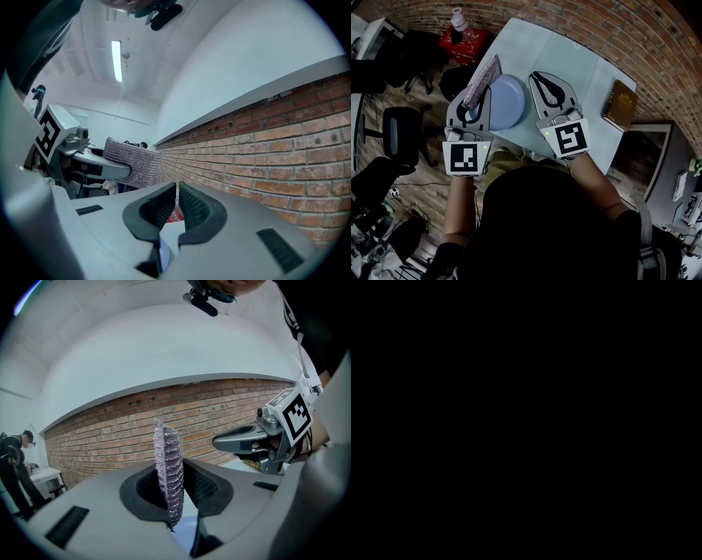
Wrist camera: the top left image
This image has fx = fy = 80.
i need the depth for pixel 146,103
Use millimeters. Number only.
3056
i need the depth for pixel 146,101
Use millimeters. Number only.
3017
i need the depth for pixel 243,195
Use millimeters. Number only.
306
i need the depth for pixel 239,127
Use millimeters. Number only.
440
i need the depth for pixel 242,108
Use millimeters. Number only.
442
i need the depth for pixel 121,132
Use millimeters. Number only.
2568
